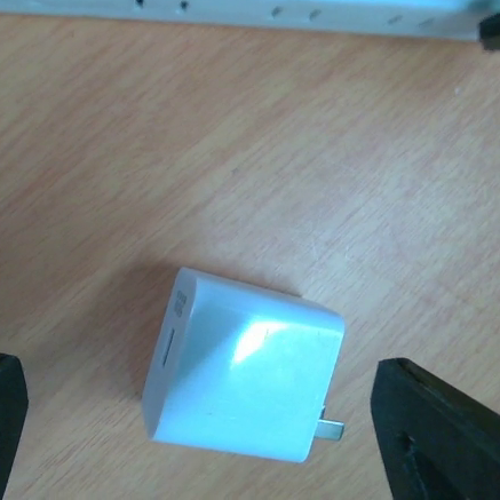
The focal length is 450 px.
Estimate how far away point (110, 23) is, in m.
0.14
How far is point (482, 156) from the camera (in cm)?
17.9
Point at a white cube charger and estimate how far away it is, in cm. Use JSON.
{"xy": [244, 359], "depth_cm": 12.8}
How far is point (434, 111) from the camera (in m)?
0.17
